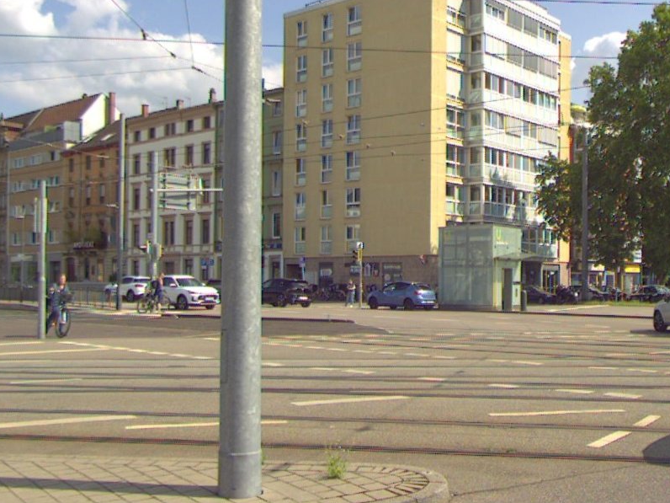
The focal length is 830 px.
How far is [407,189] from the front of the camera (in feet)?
196

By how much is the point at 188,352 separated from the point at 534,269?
190 feet

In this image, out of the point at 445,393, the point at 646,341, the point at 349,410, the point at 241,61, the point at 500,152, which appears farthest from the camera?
the point at 500,152

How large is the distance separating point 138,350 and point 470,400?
8.39 meters

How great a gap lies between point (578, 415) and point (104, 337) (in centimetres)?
1279

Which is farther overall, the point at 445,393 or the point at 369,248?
the point at 369,248

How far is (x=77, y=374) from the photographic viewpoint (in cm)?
1167

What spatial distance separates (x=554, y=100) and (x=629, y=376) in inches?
2532

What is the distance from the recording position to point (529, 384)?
1047cm

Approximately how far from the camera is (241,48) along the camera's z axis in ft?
16.4

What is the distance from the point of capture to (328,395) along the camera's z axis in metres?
9.67

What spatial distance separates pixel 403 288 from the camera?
41310 mm

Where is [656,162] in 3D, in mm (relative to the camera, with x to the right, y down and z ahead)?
(20727, -5542, 51975)

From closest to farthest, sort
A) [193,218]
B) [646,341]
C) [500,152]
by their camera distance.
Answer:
[646,341]
[500,152]
[193,218]

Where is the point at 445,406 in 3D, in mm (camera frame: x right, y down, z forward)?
(1198, 1602, 8819)

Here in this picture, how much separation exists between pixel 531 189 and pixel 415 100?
1040cm

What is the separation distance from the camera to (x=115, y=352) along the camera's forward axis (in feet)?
50.0

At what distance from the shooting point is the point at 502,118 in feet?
208

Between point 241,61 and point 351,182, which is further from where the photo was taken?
point 351,182

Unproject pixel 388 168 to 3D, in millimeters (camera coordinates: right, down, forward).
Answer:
(4029, -5933, 61201)

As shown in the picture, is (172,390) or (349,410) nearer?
(349,410)

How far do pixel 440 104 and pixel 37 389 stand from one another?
52.6 metres

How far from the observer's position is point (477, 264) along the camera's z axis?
41.9 meters
